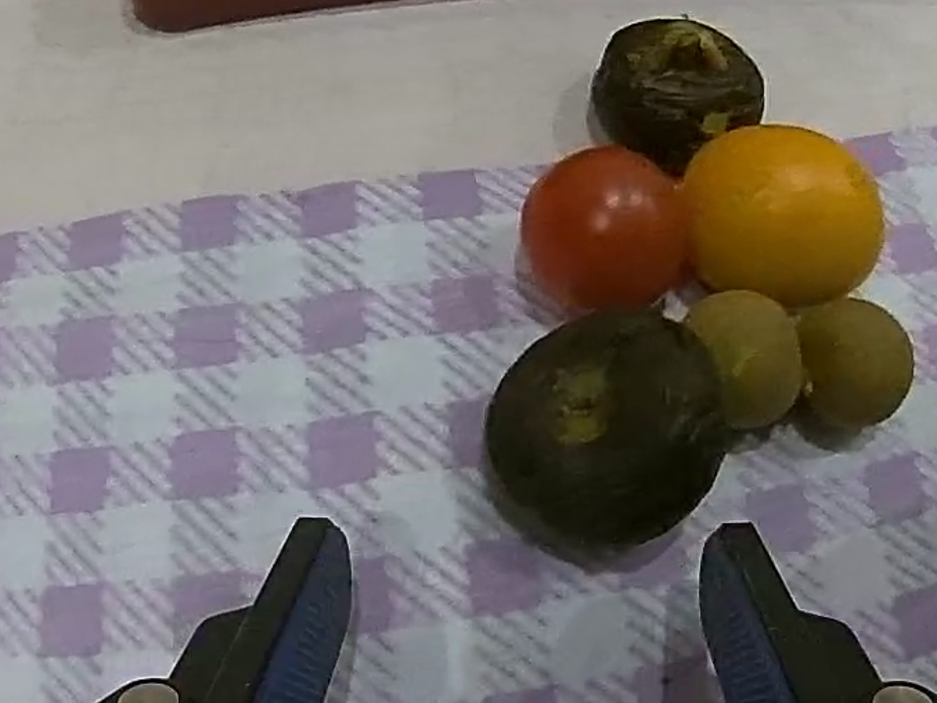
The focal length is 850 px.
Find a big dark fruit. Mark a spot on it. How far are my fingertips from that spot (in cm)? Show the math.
Where the fingertips would meet: at (515, 538), depth ≈ 13.1 cm
Big dark fruit: at (608, 426), depth ≈ 12.9 cm
Ahead = object depth - fingertip depth = 12.9 - 13.1 = -0.2 cm
Right of the fingertips ≈ 1.4 cm
Down from the fingertips ≈ -1.8 cm
Distance = sqrt(ahead^2 + right^2 + down^2) = sqrt((-0.2)^2 + 1.4^2 + (-1.8)^2) = 2.3 cm
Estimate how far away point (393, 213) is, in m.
0.17
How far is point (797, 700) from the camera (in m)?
0.08
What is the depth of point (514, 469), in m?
0.13
